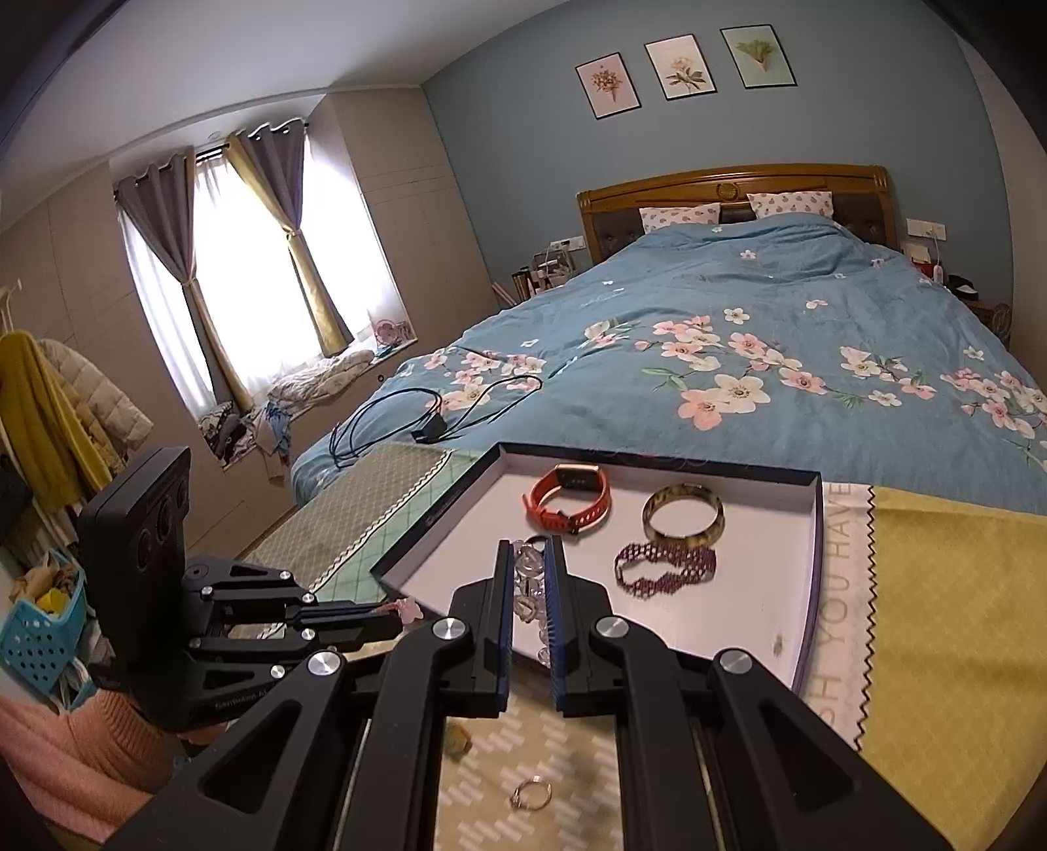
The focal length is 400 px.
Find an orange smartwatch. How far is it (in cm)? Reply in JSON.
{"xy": [565, 476], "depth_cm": 34.6}
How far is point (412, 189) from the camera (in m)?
2.241
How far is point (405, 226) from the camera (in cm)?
226.8
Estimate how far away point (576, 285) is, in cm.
153.6
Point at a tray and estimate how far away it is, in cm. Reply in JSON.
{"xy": [758, 604], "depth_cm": 20.4}
